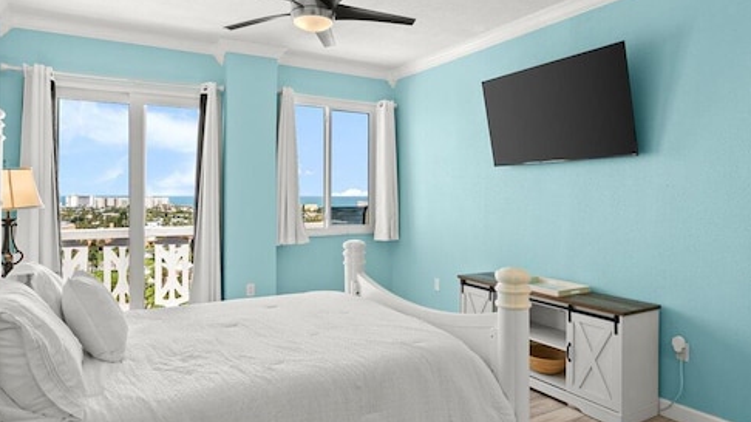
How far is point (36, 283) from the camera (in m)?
2.27
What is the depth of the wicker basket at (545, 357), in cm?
358.2
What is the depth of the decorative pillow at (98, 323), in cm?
211.7
